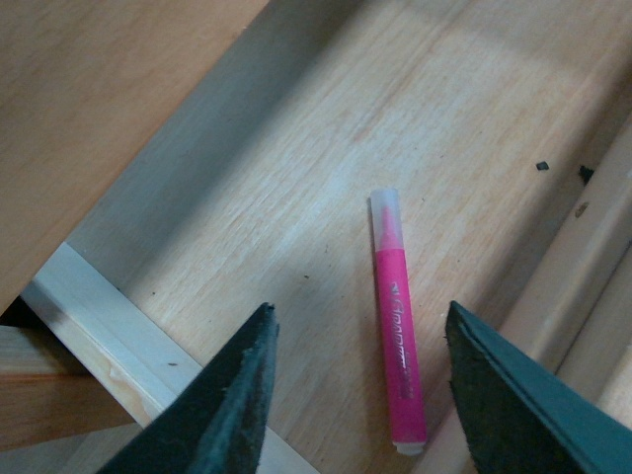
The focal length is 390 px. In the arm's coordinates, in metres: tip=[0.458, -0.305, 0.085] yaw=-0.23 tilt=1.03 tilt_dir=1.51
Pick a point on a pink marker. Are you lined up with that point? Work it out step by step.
Pink marker: pixel (397, 346)
Spot straight below the gripper: (384, 384)
Offset right in the image: about 0.008 m
Offset up in the image: about 0.017 m
Image right, in the arm's axes = (cos(yaw), sin(yaw)) = (cos(-0.23), sin(-0.23)) = (0.974, -0.228)
Image up, in the arm's axes = (-sin(yaw), cos(yaw)) = (0.228, 0.974)
Move = offset right * image right + offset up * image up = 0.008 * (0.974, -0.228) + 0.017 * (0.228, 0.974) = (0.012, 0.015) m
New position = tip + move = (0.458, -0.305) + (0.012, 0.015) = (0.470, -0.290) m
Distance to move = sqrt(0.012^2 + 0.015^2) = 0.019 m
Lined up (within 0.02 m)? 0.019 < 0.02, so yes
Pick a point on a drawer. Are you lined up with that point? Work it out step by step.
Drawer: pixel (297, 197)
Spot straight below the gripper: (384, 384)
Offset right in the image: about -0.046 m
Offset up in the image: about 0.109 m
Image right, in the arm's axes = (cos(yaw), sin(yaw)) = (cos(-0.23), sin(-0.23)) = (0.974, -0.228)
Image up, in the arm's axes = (-sin(yaw), cos(yaw)) = (0.228, 0.974)
Move = offset right * image right + offset up * image up = -0.046 * (0.974, -0.228) + 0.109 * (0.228, 0.974) = (-0.020, 0.117) m
New position = tip + move = (0.458, -0.305) + (-0.020, 0.117) = (0.438, -0.188) m
Distance to move = sqrt((-0.020)^2 + 0.117^2) = 0.119 m
Lined up (within 0.02 m)? 0.119 >= 0.02, so no
